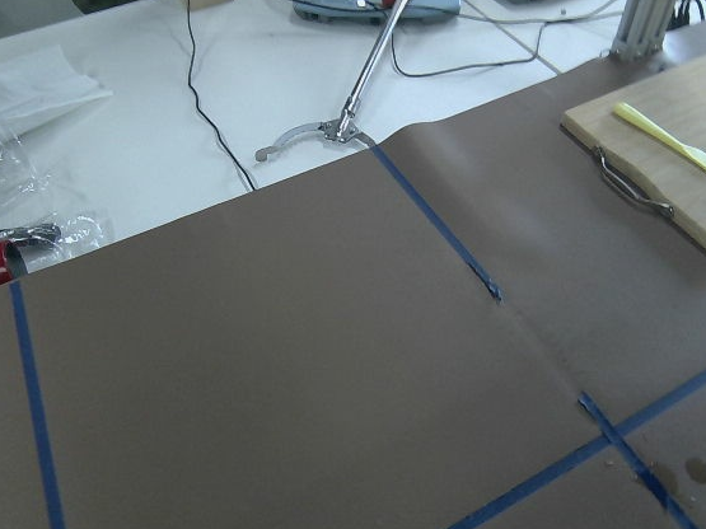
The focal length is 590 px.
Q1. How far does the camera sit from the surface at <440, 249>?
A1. That's 588 mm.

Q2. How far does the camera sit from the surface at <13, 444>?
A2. That's 480 mm.

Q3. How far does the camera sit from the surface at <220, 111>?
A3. That's 916 mm.

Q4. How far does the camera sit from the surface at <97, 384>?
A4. That's 511 mm.

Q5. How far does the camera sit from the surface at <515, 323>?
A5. That's 531 mm.

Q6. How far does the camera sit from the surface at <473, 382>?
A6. That's 496 mm.

